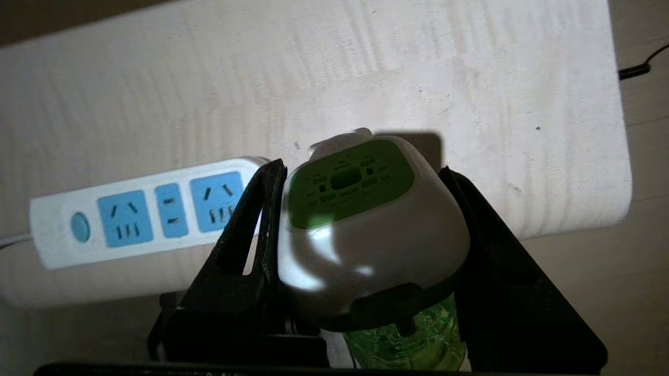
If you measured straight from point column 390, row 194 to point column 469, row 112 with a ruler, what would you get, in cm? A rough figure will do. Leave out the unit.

17

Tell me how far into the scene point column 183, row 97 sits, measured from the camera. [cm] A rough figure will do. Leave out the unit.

24

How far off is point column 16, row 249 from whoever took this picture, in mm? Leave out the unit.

274

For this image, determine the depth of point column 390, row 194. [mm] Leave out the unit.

83

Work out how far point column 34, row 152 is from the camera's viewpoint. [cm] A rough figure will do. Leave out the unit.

26

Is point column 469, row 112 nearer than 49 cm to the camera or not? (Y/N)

Y.

